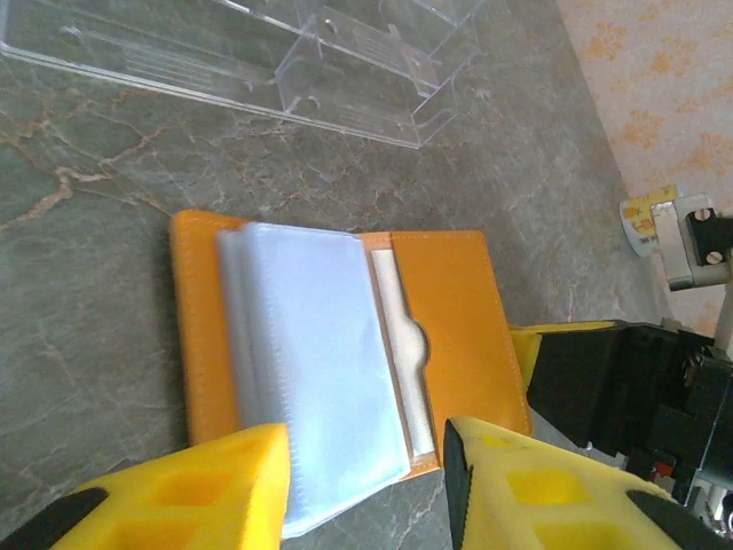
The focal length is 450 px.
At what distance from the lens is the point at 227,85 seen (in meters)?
0.178

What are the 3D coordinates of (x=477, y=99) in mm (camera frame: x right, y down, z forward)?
(89, -136, 345)

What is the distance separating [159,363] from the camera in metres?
0.133

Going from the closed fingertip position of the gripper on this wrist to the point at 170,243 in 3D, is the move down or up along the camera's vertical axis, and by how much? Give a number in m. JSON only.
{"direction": "up", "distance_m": 0.045}

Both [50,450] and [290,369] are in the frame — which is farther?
[290,369]

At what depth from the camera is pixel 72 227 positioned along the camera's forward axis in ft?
0.417

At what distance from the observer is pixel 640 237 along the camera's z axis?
52.8 centimetres

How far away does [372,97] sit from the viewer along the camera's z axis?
9.67 inches

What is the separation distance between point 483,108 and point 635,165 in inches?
16.10

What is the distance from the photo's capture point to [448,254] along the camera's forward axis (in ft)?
0.707

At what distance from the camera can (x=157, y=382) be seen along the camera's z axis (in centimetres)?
13.1

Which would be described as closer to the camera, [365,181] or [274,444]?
[274,444]

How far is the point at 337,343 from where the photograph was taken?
0.521 ft

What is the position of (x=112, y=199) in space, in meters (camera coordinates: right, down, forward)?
(-0.076, -0.023, 0.137)

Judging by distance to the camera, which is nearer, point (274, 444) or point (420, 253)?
point (274, 444)

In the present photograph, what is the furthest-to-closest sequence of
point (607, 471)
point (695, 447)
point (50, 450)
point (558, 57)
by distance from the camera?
point (558, 57) > point (695, 447) > point (50, 450) > point (607, 471)

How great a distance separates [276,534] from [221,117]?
148 millimetres

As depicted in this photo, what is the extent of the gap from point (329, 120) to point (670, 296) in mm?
597

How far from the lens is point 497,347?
0.704 ft

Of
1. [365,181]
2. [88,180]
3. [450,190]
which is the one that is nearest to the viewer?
[88,180]

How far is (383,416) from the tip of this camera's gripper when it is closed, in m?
0.072

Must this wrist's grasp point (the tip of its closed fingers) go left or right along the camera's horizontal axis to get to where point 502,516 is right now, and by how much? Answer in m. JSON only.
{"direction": "right", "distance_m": 0.017}

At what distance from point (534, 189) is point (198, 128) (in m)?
0.291

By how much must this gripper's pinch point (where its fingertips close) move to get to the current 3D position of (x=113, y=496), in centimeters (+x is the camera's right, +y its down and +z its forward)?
(-3.6, -0.3, -3.0)

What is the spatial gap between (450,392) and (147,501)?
0.147 m

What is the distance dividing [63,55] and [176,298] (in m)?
0.083

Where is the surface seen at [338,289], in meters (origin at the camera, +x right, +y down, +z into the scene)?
(-0.008, 0.005, 0.167)
